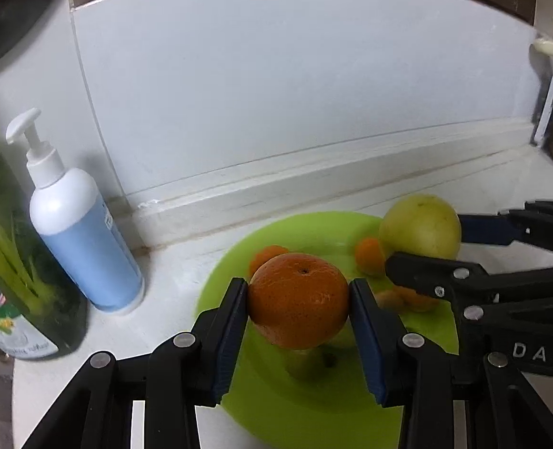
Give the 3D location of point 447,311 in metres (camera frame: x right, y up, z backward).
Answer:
(0.137, -0.072, -0.201)

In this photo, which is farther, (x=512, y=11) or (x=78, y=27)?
(x=512, y=11)

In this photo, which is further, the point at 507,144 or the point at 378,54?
the point at 507,144

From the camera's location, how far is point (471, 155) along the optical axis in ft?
1.254

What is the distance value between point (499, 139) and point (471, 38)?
0.689 feet

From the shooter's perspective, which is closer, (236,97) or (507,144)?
(236,97)

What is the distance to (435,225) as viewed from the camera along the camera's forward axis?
130 millimetres

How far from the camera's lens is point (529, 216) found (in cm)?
11.9

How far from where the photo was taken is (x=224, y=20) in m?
0.193

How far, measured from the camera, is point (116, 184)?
0.254m

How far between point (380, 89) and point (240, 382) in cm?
30.8

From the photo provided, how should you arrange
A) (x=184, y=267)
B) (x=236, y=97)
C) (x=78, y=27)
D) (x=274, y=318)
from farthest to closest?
(x=184, y=267) → (x=236, y=97) → (x=78, y=27) → (x=274, y=318)

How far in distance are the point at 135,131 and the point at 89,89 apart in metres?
0.059

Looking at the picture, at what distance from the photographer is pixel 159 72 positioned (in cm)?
20.5

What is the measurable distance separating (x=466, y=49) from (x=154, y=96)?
0.375 metres

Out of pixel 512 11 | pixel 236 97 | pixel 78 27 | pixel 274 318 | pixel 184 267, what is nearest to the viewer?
pixel 274 318

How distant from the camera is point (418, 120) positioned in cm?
32.6

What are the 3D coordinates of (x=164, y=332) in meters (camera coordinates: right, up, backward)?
(-0.096, -0.092, -0.226)

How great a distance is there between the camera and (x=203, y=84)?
0.225 m

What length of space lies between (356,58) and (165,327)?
30.8 centimetres

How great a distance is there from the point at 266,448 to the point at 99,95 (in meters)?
0.295

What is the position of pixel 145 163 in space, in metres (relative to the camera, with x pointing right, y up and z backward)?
(-0.125, 0.056, -0.253)

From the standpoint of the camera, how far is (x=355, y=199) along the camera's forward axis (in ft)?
1.098
